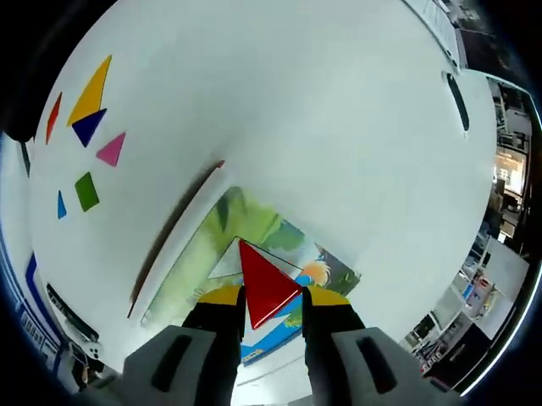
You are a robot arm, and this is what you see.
[INFO] camera depth of the sheet at <254, 233> (cm): 12.1
[INFO] the surface at <409, 268> z distance from camera (cm): 22.5
[INFO] the sheet at <254, 233> / the white bench at <322, 110> distance (cm): 10.7
